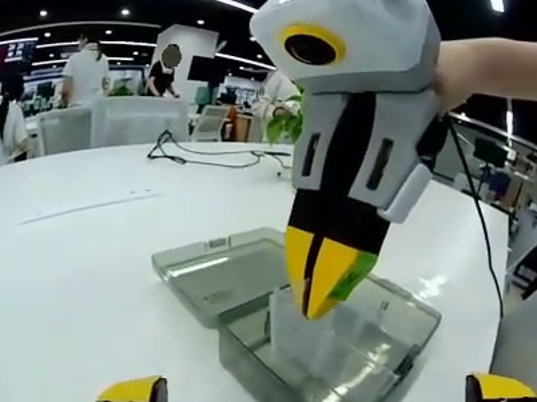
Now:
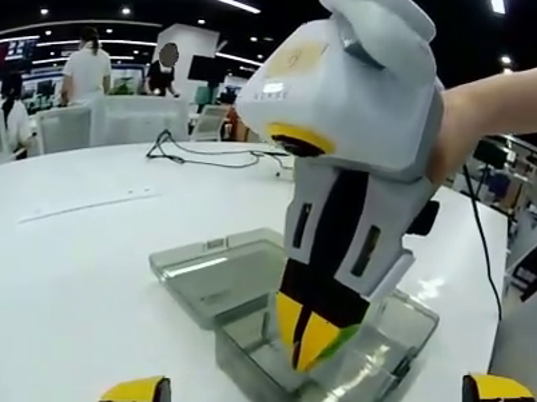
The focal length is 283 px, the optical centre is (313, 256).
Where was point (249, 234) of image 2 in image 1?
[251, 233]
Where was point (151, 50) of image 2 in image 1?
[151, 50]
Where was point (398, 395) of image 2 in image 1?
[401, 394]
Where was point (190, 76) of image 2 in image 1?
[190, 77]
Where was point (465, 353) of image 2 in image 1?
[466, 353]
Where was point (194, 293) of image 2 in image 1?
[197, 292]
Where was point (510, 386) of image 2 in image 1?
[513, 386]
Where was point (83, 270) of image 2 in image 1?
[85, 270]
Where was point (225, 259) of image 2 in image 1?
[227, 259]
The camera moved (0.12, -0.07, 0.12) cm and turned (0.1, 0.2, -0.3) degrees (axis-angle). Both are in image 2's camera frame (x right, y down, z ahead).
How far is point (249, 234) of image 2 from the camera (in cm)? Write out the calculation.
Match in image 1: (251, 233)
Lens distortion: small
With the camera's turn undone = (251, 233) rotated by (-0.1, -0.2, 0.3) degrees = (250, 233)
Shift in x = 250 - 249 = 1 px, too small to triangulate
Depth ~ 33.0 cm
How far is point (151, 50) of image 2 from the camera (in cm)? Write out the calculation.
Match in image 1: (151, 50)
Lens distortion: too large to triangulate
Depth ~ 367.7 cm
